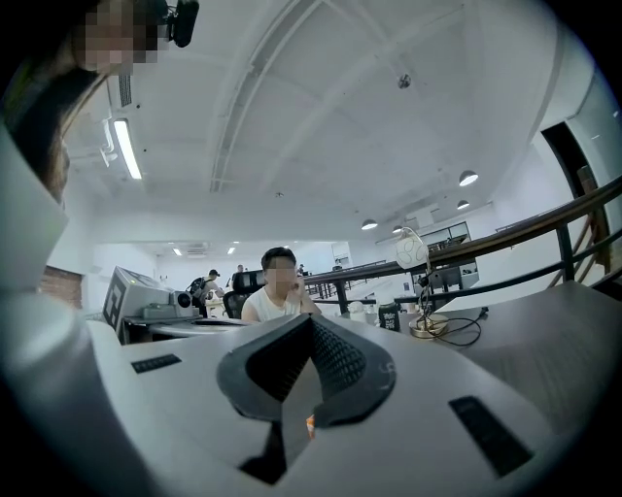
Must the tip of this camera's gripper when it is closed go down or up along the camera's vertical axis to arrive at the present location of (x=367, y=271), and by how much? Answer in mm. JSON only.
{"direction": "down", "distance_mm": 122}

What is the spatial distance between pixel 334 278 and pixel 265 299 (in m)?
0.568

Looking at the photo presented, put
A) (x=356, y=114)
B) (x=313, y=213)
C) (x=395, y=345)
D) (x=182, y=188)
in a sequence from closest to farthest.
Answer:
(x=395, y=345)
(x=356, y=114)
(x=182, y=188)
(x=313, y=213)

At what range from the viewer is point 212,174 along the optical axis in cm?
266.0

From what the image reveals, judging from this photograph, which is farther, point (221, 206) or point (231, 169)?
point (221, 206)

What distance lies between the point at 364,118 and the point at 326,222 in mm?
3123

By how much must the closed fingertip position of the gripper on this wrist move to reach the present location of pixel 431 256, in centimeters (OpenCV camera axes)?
(61.4, 0.9, 51.9)

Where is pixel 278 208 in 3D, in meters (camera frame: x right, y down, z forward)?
(-0.946, -1.026, 4.023)

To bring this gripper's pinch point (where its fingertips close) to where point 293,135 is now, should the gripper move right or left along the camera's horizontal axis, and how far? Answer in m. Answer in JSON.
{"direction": "left", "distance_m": 0.335}

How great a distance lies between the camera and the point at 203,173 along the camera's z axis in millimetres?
2561

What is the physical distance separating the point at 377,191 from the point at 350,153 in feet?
6.480

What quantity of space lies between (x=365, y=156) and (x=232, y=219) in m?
3.686

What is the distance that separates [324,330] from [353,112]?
3268 millimetres

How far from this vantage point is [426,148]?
8.826ft

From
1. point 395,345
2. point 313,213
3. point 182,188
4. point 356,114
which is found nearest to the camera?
point 395,345

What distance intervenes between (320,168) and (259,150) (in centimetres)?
151.6

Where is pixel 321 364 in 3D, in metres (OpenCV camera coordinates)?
(0.006, 0.085, 0.087)

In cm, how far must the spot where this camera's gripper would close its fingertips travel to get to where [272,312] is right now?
75.3

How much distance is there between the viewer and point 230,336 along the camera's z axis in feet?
0.224

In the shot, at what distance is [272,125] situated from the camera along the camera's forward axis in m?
2.121

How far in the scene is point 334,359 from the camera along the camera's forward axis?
0.074 meters

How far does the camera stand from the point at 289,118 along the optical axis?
2.063 meters

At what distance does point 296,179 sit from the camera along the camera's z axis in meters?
3.619

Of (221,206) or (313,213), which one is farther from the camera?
(313,213)

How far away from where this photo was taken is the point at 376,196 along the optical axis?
479.1cm

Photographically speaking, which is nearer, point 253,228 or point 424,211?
point 253,228

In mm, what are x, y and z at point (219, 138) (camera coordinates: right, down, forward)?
(-1574, -1805, 1929)
